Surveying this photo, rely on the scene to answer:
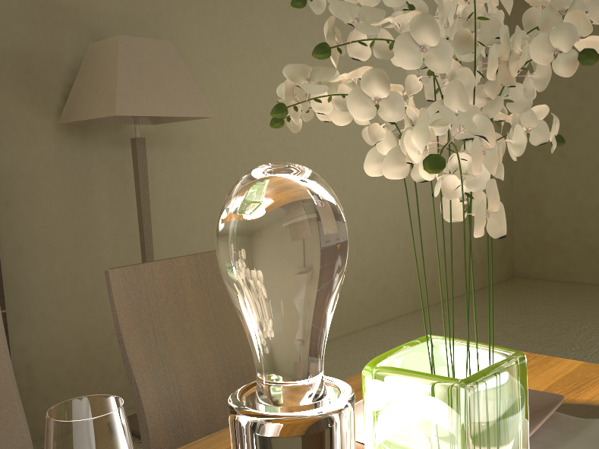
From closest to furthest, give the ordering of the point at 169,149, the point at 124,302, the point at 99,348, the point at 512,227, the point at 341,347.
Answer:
the point at 124,302, the point at 99,348, the point at 169,149, the point at 341,347, the point at 512,227

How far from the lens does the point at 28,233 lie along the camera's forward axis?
3088 mm

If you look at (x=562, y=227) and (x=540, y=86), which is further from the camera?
(x=562, y=227)

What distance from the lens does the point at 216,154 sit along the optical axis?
3.83 metres

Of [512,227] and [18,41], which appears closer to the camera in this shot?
[18,41]

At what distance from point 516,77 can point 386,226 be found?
234cm

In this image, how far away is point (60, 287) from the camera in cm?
320

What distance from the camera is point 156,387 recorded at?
1429 mm

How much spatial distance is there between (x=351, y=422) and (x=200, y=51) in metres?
3.66

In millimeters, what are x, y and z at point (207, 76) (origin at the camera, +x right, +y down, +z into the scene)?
(-504, -813, 3770)

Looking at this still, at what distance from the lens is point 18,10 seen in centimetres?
304

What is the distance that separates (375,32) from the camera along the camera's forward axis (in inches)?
18.9

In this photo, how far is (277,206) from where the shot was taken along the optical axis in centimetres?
24

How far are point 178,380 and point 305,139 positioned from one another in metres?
3.01

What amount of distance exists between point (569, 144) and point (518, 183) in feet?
1.97

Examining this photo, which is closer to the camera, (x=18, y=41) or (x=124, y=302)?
(x=124, y=302)

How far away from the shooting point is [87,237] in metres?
3.29

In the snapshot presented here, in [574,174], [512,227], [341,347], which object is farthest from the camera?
[512,227]

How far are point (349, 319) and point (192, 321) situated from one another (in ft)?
10.6

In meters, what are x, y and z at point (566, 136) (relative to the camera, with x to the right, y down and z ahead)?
(2.40, -0.79, 5.95)

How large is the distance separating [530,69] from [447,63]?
20.1 feet

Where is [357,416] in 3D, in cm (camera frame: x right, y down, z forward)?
(9, 30, 105)

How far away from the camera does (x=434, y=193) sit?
503mm
